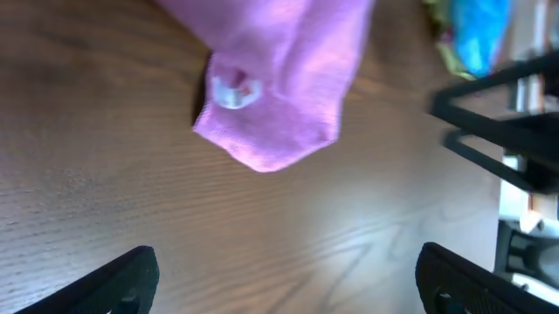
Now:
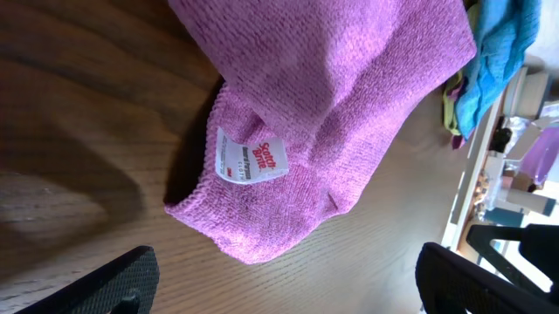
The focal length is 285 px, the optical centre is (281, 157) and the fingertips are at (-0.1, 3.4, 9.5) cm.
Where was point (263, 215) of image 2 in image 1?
[258, 131]
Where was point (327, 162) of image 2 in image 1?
[291, 90]
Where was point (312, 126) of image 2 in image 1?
[271, 67]
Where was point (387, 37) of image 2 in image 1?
out of view
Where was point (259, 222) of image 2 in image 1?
[255, 136]
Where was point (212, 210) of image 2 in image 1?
[218, 122]
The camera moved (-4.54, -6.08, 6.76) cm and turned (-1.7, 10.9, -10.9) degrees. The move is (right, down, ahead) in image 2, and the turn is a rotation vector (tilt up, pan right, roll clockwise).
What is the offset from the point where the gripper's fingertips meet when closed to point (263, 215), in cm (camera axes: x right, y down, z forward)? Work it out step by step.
In image 1: (258, 131)
Lens distortion: small
With the camera's turn undone = (258, 131) rotated by (1.7, -10.9, 10.9) degrees = (209, 112)
Shift in y = 112 − 215 = -103 px
Pixels from centre = 112 − 157 = -45 px
Depth = (focal length × move down − pixels from centre × move ahead) ÷ shift = (285 × (-6.08) − (-45) × 6.76) ÷ (-103) = (-1732.8 − (-304.2)) ÷ (-103) = -1428.6 ÷ (-103) = 13.9 cm
Right of the camera = (x − centre x) × depth ÷ focal length = (263 − 281) × 13.9 ÷ 285 = -0.9 cm
Down from the camera = (y − centre y) × depth ÷ focal length = (215 − 157) × 13.9 ÷ 285 = 2.8 cm
From the fingertips = (right, down, depth) − fingertips = (-0.9, 2.8, 13.9) − (-0.1, 3.4, 9.5) = (-0.8, -0.6, 4.4) cm
Between the fingers? no
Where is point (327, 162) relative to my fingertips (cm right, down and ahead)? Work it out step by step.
In image 1: (291, 90)
Lens distortion: small
With the camera's turn undone = (291, 90) rotated by (1.7, -10.9, 10.9) degrees = (250, 78)
Shift in y = 78 − 162 = -84 px
Pixels from centre = 78 − 157 = -79 px
Depth = (focal length × move down − pixels from centre × move ahead) ÷ shift = (285 × (-6.08) − (-79) × 6.76) ÷ (-84) = (-1732.8 − (-534.04)) ÷ (-84) = -1198.76 ÷ (-84) = 14.3 cm
Right of the camera = (x − centre x) × depth ÷ focal length = (327 − 281) × 14.3 ÷ 285 = 2.3 cm
Down from the camera = (y − centre y) × depth ÷ focal length = (162 − 157) × 14.3 ÷ 285 = 0.3 cm
From the fingertips = (right, down, depth) − fingertips = (2.3, 0.3, 14.3) − (-0.1, 3.4, 9.5) = (2.4, -3.1, 4.8) cm
Between the fingers? no
